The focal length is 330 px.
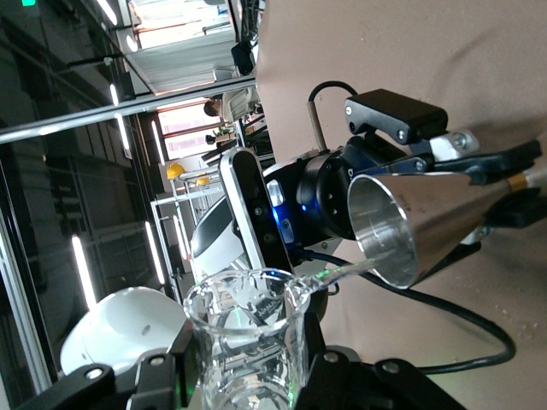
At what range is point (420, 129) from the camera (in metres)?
0.193

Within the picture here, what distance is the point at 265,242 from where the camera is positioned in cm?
25.1

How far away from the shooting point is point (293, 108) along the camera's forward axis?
86.1cm

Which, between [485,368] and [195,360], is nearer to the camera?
[195,360]

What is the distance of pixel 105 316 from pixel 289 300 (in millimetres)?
460

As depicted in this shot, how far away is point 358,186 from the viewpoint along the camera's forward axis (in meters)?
0.189

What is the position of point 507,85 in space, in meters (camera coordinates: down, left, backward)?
(-0.083, -0.160, -0.226)

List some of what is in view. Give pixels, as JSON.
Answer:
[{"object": "glass beaker", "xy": [250, 338]}]

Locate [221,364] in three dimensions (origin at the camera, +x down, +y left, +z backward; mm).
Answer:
(64, 22, -132)

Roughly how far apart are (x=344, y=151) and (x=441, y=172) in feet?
0.339

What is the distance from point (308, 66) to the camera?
649 mm

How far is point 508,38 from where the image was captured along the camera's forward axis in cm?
21.7

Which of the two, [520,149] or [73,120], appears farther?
[73,120]

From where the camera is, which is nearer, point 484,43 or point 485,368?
point 484,43

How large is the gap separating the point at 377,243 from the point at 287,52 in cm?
70.0

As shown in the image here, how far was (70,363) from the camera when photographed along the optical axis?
512 mm

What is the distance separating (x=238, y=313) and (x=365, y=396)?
0.077 metres

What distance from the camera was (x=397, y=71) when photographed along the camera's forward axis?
1.150ft
